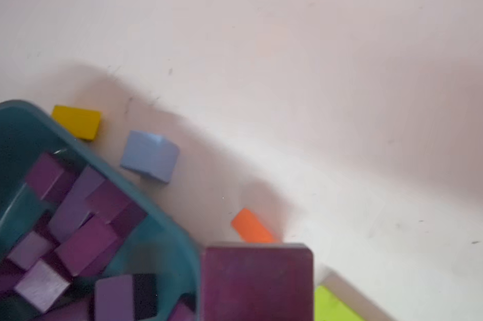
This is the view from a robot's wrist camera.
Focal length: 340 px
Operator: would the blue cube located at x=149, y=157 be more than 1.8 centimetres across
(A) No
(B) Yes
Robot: B
